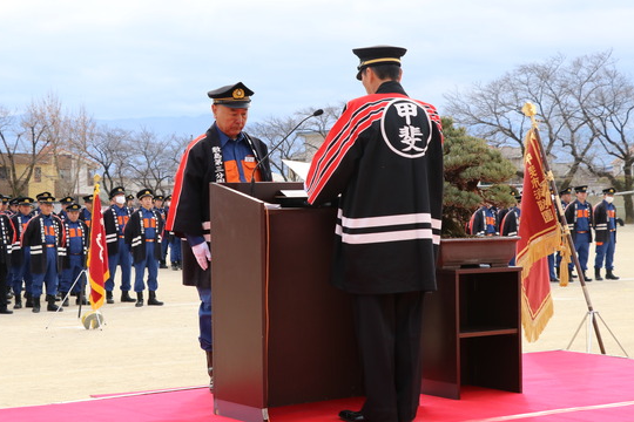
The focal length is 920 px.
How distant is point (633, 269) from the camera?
854 inches

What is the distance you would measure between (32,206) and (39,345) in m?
7.92

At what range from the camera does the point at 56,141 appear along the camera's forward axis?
52410mm

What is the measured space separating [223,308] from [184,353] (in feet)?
16.1

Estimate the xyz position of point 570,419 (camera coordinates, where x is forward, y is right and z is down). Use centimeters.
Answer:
(494, 136, 112)

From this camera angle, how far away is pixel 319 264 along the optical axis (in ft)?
16.4

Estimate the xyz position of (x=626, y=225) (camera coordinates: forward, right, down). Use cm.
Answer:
(4916, 1649, 78)

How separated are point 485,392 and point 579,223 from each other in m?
14.5

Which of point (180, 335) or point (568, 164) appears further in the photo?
point (568, 164)

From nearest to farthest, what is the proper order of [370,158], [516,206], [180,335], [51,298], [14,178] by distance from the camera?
[370,158] → [180,335] → [51,298] → [516,206] → [14,178]

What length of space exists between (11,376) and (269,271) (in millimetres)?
4601

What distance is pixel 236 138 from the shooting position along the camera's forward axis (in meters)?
5.81

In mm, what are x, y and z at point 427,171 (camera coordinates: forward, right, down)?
(4897, 591, -210)

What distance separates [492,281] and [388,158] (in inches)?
59.3

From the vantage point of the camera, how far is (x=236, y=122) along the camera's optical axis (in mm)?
5678

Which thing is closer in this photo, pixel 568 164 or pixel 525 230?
pixel 525 230

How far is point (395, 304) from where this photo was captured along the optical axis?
16.0 feet

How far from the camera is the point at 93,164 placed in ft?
184

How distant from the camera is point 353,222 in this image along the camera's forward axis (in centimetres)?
472

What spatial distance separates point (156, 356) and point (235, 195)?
5061 mm

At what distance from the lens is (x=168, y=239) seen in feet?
76.3

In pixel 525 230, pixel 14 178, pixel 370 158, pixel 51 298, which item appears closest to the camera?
pixel 370 158
